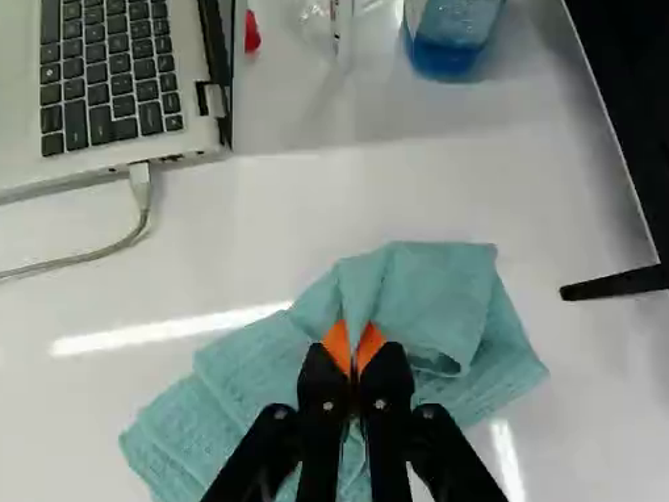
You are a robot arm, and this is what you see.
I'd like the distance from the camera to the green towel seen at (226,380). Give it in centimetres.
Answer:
~18.6 cm
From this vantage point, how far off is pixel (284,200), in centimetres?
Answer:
~24.3 cm
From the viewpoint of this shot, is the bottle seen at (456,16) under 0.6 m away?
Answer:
yes
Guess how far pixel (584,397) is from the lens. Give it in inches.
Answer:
~7.9 in
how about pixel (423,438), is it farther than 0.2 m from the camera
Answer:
no
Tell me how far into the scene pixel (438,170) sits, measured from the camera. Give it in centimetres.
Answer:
~24.9 cm
